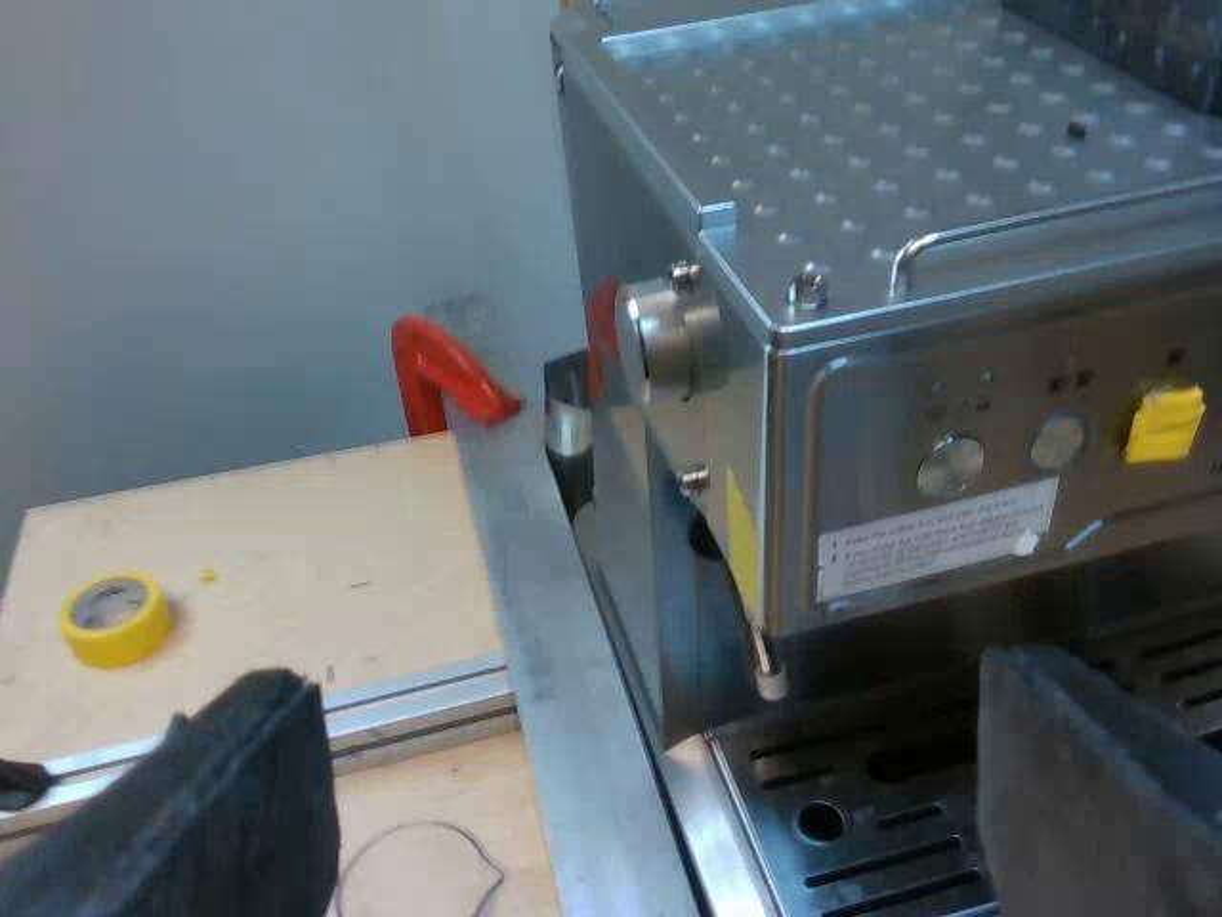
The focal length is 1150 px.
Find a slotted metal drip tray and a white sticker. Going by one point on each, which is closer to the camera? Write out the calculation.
Slotted metal drip tray: pixel (860, 841), depth: about 46.1 cm
White sticker: pixel (936, 541), depth: about 30.4 cm
Compare the depths: 30.4 < 46.1
Answer: white sticker
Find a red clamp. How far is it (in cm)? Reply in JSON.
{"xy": [449, 373], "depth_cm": 72.4}
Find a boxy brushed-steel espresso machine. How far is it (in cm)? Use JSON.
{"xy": [900, 249], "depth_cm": 26.4}
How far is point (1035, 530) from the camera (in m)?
0.309
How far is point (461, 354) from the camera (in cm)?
71.6
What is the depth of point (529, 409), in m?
0.723
